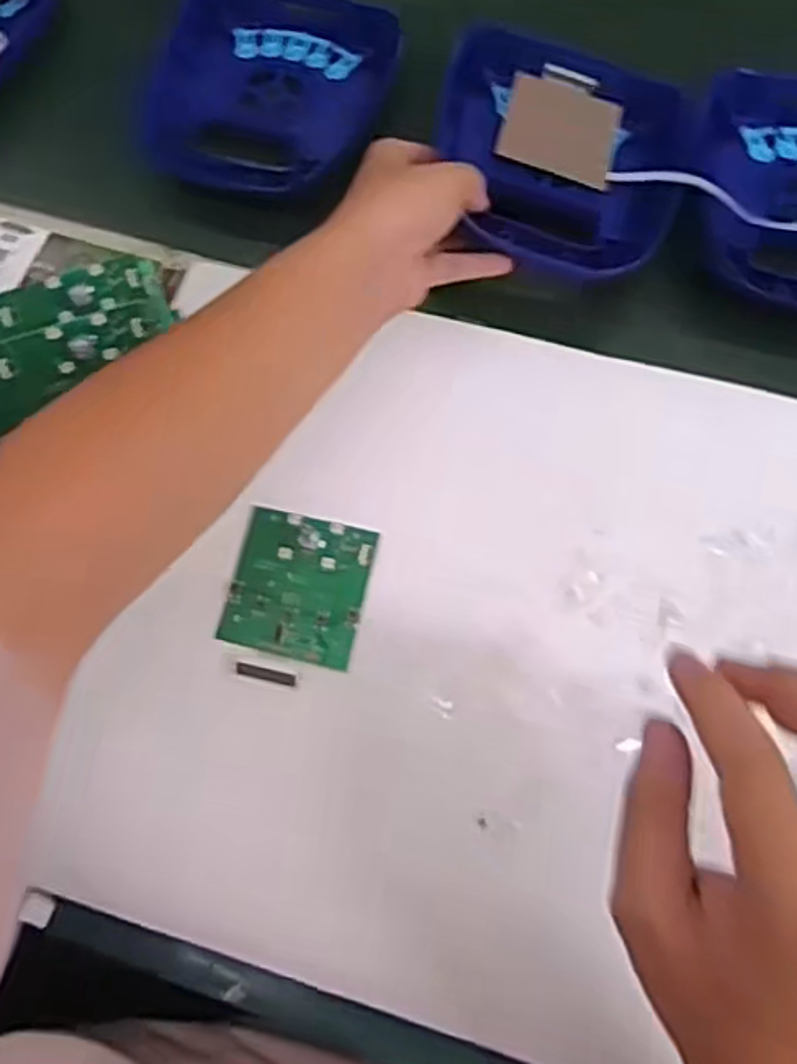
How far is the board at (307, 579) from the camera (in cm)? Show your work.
Edge pixels: (315, 517), (280, 661)
Real size ≈ 8.2 cm
Size in pixels = √((315 - 280)² + (661 - 517)²) = 148 px
Focal length ≈ 910 px
Depth = focal length × real size / size in pixels = 910 × 8.2 / 148 = 50.4 cm
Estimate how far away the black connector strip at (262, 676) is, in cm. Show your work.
Edge pixels: (233, 667), (298, 682)
Real size ≈ 3.5 cm
Size in pixels = √((298 - 233)² + (682 - 667)²) = 67 px
Depth = focal length × real size / size in pixels = 910 × 3.5 / 67 = 47.5 cm
